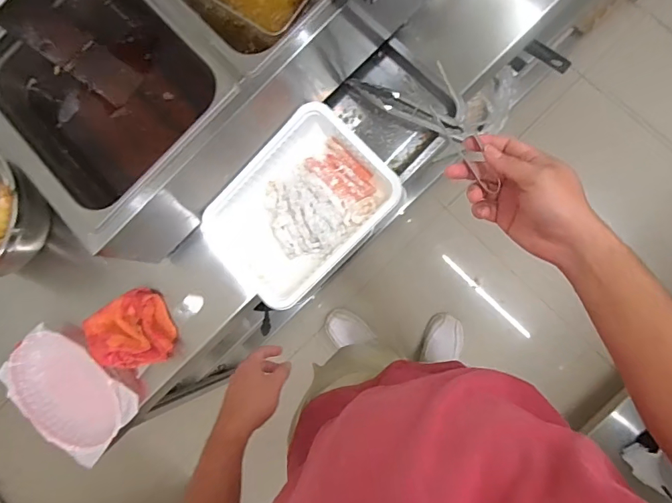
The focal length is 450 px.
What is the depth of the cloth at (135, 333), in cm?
70.2
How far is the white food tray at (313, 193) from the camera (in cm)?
66.5
